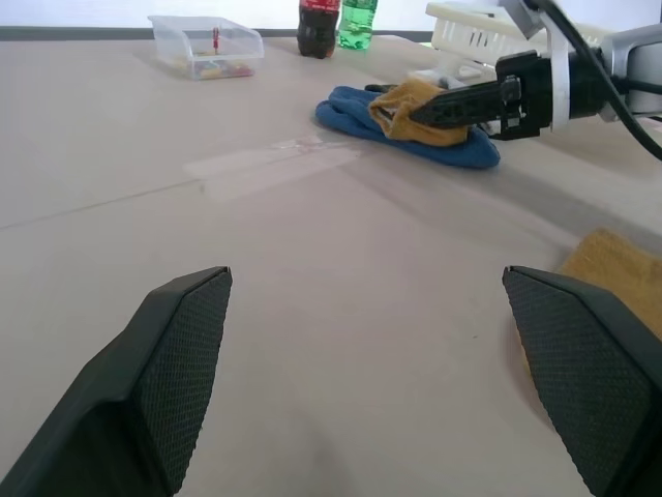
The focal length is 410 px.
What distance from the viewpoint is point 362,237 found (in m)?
0.253

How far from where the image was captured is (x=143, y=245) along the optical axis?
0.724 ft

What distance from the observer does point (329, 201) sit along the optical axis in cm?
28.4

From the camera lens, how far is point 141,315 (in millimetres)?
72

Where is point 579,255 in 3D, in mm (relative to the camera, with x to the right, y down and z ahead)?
(157, 1, 256)

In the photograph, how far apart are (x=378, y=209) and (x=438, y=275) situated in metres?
0.073

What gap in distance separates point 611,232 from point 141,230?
30.9 cm

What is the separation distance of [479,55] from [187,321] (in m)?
0.534

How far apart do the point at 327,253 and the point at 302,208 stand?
0.163 feet

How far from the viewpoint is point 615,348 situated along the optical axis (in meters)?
0.064

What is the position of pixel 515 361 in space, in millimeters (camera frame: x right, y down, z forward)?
(85, 50, 187)

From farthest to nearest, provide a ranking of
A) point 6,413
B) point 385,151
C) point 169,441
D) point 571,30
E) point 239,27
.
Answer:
point 239,27 → point 385,151 → point 571,30 → point 6,413 → point 169,441

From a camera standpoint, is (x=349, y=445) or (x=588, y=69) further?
(x=588, y=69)

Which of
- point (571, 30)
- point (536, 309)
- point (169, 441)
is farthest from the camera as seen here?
point (571, 30)

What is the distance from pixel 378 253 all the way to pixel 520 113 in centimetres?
16.9

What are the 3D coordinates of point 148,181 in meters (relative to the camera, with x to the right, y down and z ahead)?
(-0.126, -0.049, 0.276)

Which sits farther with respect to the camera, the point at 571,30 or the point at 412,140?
the point at 412,140

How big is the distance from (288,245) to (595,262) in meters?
0.189

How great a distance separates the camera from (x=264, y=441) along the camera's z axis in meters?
0.138

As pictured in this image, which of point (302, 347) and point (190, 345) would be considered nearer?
point (190, 345)

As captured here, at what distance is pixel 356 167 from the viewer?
334mm

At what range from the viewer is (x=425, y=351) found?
0.186 metres

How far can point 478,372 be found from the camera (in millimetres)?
179
